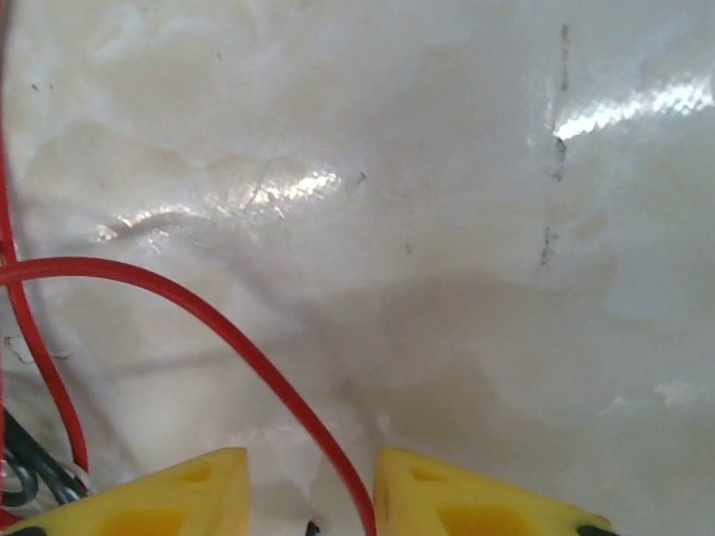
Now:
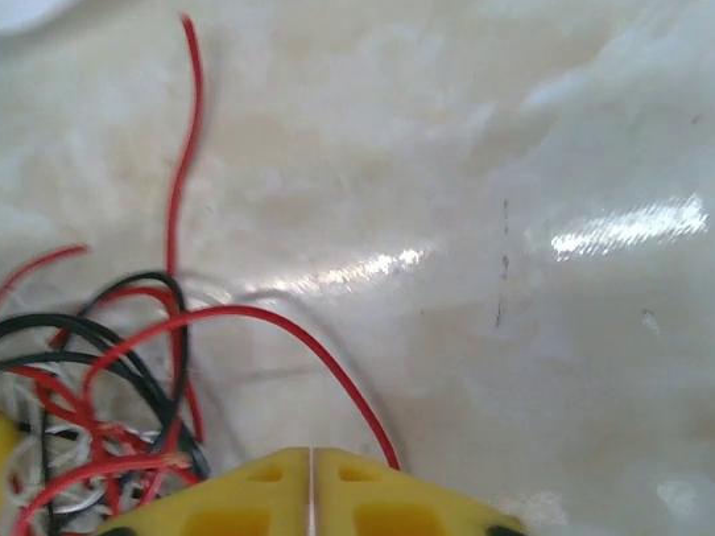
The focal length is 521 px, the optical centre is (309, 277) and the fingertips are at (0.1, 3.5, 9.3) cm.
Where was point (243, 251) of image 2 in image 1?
[99, 158]
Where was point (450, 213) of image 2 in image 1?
[455, 60]
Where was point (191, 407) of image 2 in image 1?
[61, 409]
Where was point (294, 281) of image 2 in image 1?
[188, 204]
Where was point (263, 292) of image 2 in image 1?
[139, 225]
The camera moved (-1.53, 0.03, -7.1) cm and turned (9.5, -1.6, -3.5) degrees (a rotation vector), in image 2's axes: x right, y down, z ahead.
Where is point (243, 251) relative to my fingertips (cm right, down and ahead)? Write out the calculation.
Same point in image 1: (99, 158)
Lens distortion: small
Without the rotation = (99, 158) rotated by (-9.5, 1.6, 3.5) degrees = (126, 235)
Parallax in x = 126 - 243 = -117 px
Pixels from centre = 126 - 309 = -183 px
Depth = (focal length * move right - pixels from centre * move ahead) / parallax = (521 * (-1.53) - (-183) * (-7.1)) / (-117) = (-797.13 - 1299.3) / (-117) = -2096.43 / (-117) = 17.9 cm
Right of the camera = (x - centre x) * depth / focal length = (243 - 309) * 17.9 / 521 = -2.3 cm
Down from the camera = (y - centre y) * depth / focal length = (251 - 277) * 17.9 / 521 = -0.9 cm
From the fingertips = (right, down, depth) - fingertips = (-2.3, -0.9, 17.9) - (0.1, 3.5, 9.3) = (-2.4, -4.4, 8.6) cm
If I closed now, would that point be between the fingertips? no
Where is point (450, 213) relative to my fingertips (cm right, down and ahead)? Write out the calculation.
Same point in image 1: (455, 60)
Lens distortion: small
Without the rotation = (455, 60) rotated by (-9.5, 1.6, 3.5) degrees = (473, 163)
Parallax in y = 163 - 213 = -50 px
Pixels from centre = 163 - 277 = -114 px
Depth = (focal length * move down - pixels from centre * move ahead) / parallax = (521 * 0.03 - (-114) * (-7.1)) / (-50) = (15.63 - 809.4) / (-50) = -793.77 / (-50) = 15.9 cm
Right of the camera = (x - centre x) * depth / focal length = (450 - 309) * 15.9 / 521 = 4.3 cm
Down from the camera = (y - centre y) * depth / focal length = (213 - 277) * 15.9 / 521 = -2.0 cm
From the fingertips = (right, down, depth) - fingertips = (4.3, -2.0, 15.9) - (0.1, 3.5, 9.3) = (4.2, -5.5, 6.6) cm
If I closed now, would that point be between the fingertips? no
